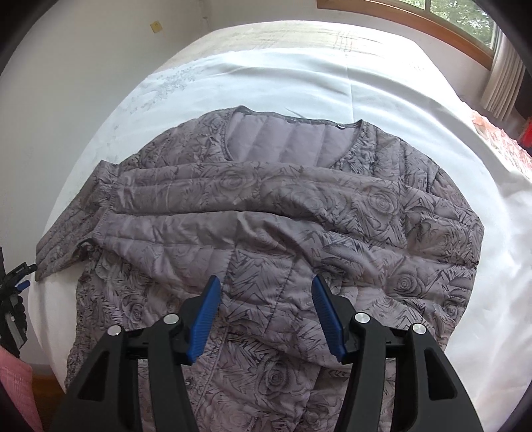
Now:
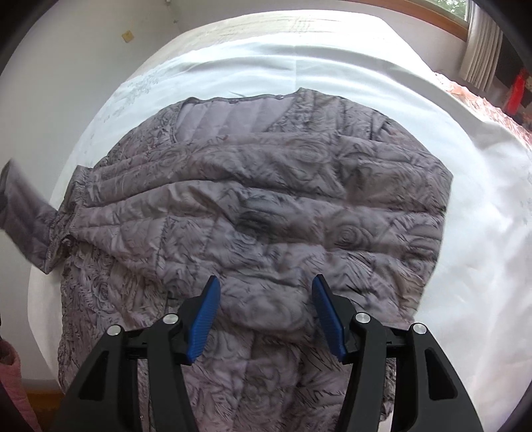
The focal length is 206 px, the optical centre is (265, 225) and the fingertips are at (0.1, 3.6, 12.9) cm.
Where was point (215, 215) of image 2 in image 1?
[294, 256]
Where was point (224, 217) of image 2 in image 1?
[305, 259]
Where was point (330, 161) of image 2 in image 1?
[398, 212]
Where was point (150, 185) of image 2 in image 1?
[207, 207]
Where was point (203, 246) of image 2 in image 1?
[280, 288]
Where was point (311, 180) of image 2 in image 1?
[384, 231]
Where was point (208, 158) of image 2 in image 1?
[286, 191]
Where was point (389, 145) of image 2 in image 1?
[444, 201]
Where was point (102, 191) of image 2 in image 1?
[137, 199]
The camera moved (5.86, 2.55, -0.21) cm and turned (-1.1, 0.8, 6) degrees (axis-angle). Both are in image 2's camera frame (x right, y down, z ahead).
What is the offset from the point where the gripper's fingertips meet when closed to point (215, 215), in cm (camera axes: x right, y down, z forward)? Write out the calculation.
Same point in image 1: (294, 256)
Lens distortion: small
Without the rotation = (294, 256) rotated by (1.1, -0.8, -6) degrees = (294, 249)
Disparity in x = 294 − 215 = 79 px
Pixels from centre = 294 − 265 = 29 px
Depth = (focal length × move right − pixels from centre × move ahead) ÷ disparity = (206 × 5.86 − 29 × (-0.21)) ÷ 79 = (1207.16 − (-6.09)) ÷ 79 = 1213.25 ÷ 79 = 15.4 cm
Right of the camera = (x − centre x) × depth ÷ focal length = (215 − 265) × 15.4 ÷ 206 = -3.7 cm
Down from the camera = (y − centre y) × depth ÷ focal length = (215 − 225) × 15.4 ÷ 206 = -0.7 cm
Offset = (right, down, depth) − fingertips = (-3.7, -0.7, 15.4) − (0.1, 3.6, 12.9) = (-3.8, -4.3, 2.5) cm
Between the fingers? no
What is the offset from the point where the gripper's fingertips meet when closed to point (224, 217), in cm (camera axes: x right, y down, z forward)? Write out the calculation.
Same point in image 1: (305, 259)
Lens distortion: small
Without the rotation = (305, 259) rotated by (1.1, -0.8, -6) degrees = (305, 251)
Disparity in x = 305 − 224 = 81 px
Pixels from centre = 305 − 265 = 40 px
Depth = (focal length × move right − pixels from centre × move ahead) ÷ disparity = (206 × 5.86 − 40 × (-0.21)) ÷ 81 = (1207.16 − (-8.4)) ÷ 81 = 1215.56 ÷ 81 = 15.0 cm
Right of the camera = (x − centre x) × depth ÷ focal length = (224 − 265) × 15.0 ÷ 206 = -3.0 cm
Down from the camera = (y − centre y) × depth ÷ focal length = (217 − 225) × 15.0 ÷ 206 = -0.6 cm
Offset = (right, down, depth) − fingertips = (-3.0, -0.6, 15.0) − (0.1, 3.6, 12.9) = (-3.1, -4.2, 2.1) cm
Between the fingers? no
